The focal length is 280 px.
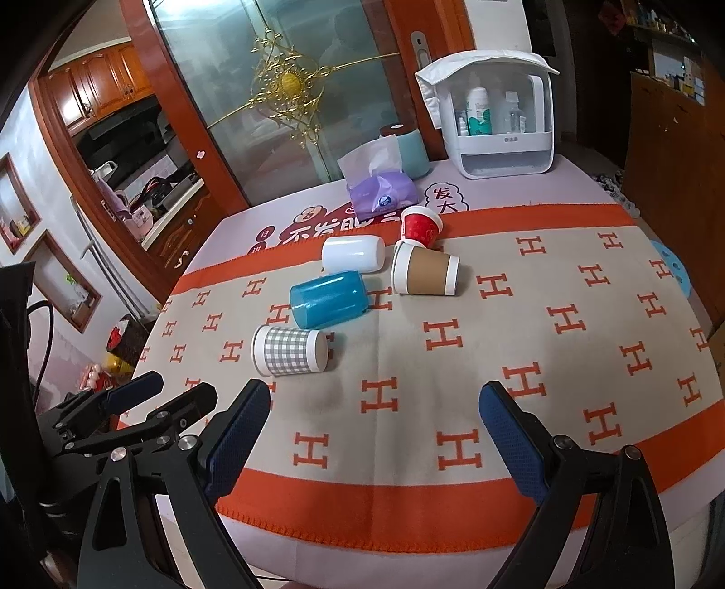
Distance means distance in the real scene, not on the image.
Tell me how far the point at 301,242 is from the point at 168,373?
417 millimetres

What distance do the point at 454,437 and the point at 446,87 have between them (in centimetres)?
61.5

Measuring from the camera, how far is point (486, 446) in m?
0.259

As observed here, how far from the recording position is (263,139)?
0.694 meters

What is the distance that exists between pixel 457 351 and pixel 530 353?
96 millimetres

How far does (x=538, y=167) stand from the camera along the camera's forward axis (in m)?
0.541

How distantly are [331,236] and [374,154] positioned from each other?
199 mm

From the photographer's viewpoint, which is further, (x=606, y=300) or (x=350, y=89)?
(x=350, y=89)

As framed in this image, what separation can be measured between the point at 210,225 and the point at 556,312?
2.063 meters

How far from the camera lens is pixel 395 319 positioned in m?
0.399

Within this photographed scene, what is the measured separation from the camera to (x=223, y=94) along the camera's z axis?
554mm

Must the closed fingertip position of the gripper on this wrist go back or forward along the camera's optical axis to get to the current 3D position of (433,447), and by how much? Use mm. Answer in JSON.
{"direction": "forward", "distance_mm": 147}

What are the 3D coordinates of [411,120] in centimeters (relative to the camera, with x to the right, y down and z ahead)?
(10.5, -54.5, 65.7)

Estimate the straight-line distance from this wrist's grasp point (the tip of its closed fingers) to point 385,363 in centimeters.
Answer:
23.2

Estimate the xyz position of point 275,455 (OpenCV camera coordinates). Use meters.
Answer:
(-0.129, 0.188, 0.312)

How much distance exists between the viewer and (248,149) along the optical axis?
0.714 m

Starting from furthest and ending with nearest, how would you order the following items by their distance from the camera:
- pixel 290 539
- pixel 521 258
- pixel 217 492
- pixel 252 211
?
pixel 252 211, pixel 521 258, pixel 290 539, pixel 217 492

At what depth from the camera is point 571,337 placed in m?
0.301

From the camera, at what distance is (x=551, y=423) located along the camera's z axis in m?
0.249

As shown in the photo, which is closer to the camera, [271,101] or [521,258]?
[521,258]

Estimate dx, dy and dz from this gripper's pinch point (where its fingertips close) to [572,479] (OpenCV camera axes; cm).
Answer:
(5.5, 1.1, -7.7)

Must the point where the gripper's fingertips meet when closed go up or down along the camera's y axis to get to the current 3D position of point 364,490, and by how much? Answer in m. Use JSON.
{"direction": "down", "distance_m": 0.162}

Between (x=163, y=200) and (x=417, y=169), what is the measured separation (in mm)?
1650

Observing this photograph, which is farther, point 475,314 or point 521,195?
point 521,195

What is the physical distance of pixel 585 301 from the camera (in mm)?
323

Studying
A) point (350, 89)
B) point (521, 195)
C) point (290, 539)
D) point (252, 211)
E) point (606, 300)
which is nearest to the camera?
point (290, 539)

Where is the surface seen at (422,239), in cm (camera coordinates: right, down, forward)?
(7.3, -11.0, 41.6)
